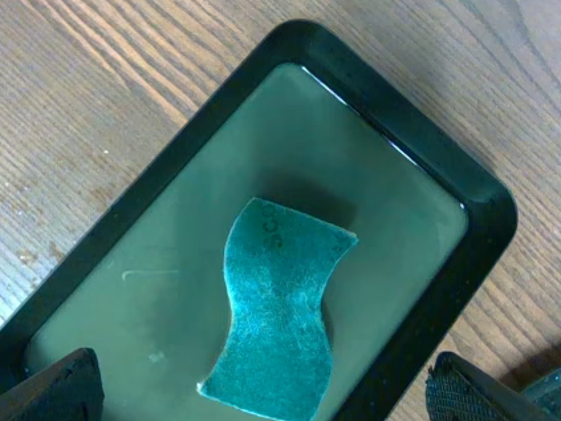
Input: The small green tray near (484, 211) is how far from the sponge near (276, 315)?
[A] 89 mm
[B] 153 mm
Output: [B]
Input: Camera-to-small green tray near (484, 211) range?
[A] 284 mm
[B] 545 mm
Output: [A]
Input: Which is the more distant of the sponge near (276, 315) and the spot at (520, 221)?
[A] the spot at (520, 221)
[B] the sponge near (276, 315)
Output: [A]
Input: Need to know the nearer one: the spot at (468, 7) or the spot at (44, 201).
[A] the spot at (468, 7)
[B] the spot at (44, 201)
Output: [B]
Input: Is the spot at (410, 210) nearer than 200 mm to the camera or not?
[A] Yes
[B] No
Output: [B]
